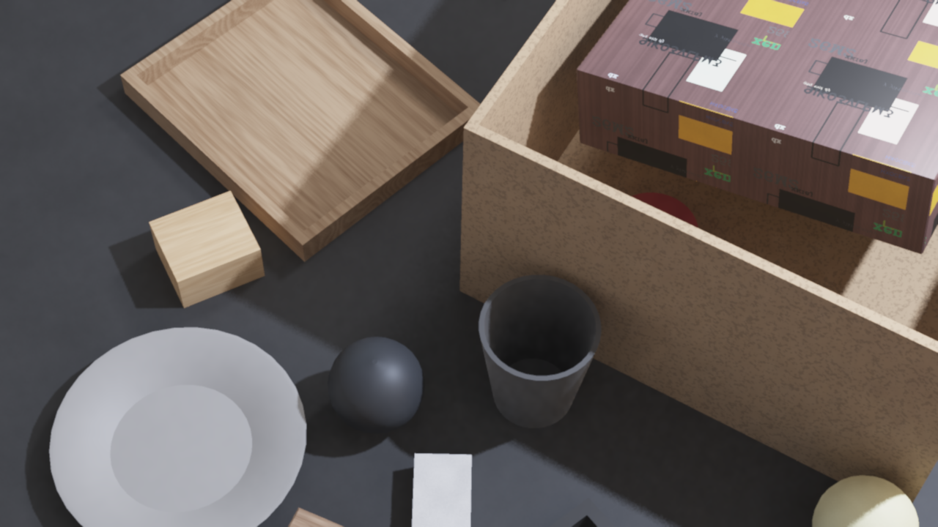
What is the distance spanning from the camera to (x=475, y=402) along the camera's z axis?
100.8 cm

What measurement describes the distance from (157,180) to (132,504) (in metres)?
0.232

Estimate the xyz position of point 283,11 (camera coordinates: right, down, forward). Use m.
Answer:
(-0.129, -0.176, 1.166)

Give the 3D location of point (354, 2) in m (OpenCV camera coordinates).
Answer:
(-0.079, -0.179, 1.150)

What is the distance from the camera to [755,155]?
935 millimetres

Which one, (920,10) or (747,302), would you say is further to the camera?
(920,10)

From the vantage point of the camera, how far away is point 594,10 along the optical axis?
40.03 inches

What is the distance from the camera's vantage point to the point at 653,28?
3.215 ft

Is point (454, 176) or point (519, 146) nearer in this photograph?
point (519, 146)

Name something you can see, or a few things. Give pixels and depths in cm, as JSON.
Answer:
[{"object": "cup", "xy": [538, 344], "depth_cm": 100.9}, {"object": "plate", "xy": [178, 434], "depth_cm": 98.9}]

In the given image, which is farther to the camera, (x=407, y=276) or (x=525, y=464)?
(x=407, y=276)

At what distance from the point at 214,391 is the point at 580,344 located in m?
0.222

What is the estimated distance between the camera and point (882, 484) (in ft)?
3.039

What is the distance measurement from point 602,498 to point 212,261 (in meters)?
0.276

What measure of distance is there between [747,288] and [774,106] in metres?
0.112

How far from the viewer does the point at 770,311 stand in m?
0.887

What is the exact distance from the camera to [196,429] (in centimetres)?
99.1

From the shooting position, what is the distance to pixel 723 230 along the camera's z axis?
42.29 inches
